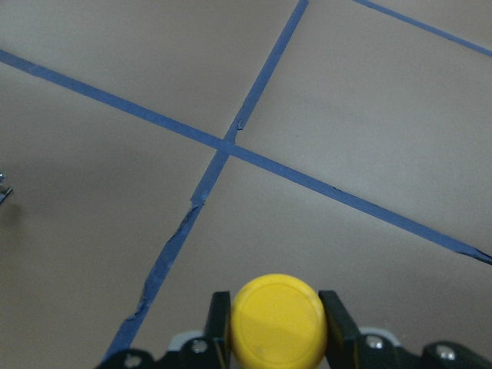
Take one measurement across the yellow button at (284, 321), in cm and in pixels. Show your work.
Physical size ≈ 3.6 cm
Endpoints: (231, 321), (325, 321)
Size in pixels = 325 - 231 = 94 px
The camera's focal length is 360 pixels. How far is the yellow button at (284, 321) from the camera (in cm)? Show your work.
Depth = focal length · physical size / size in pixels = 360 · 3.6 / 94 = 13.8 cm
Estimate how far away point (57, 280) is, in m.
0.210
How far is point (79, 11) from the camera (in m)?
0.313
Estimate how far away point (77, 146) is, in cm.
25.3
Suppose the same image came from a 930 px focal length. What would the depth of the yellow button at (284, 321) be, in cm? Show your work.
Depth = focal length · physical size / size in pixels = 930 · 3.6 / 94 = 35.6 cm
